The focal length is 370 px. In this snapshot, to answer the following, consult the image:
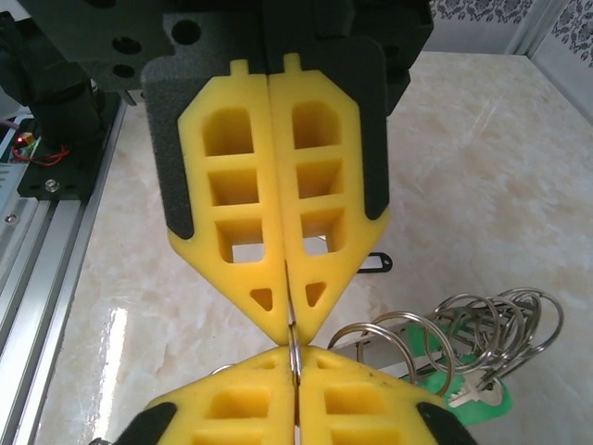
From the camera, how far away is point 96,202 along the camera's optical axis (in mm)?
387

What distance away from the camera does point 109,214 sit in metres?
0.38

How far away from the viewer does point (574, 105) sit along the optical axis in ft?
2.08

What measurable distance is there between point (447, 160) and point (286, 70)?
457mm

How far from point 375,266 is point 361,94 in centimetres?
30.5

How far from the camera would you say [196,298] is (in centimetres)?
33.0

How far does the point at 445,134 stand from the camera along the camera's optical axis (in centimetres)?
51.8

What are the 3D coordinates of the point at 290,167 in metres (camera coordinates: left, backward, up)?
(0.001, -0.081, 0.013)

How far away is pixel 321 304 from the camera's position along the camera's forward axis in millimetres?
87

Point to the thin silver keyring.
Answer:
(295,345)

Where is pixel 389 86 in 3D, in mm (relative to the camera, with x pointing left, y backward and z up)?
(-32, -124, 48)

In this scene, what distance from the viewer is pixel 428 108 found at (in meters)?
0.56

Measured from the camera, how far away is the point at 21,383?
0.901 feet

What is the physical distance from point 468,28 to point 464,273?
57.3 cm

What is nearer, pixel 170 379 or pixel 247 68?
pixel 247 68

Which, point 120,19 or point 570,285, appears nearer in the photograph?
point 120,19

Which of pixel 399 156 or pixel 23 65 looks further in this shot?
pixel 399 156

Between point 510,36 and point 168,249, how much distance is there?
78.6 centimetres
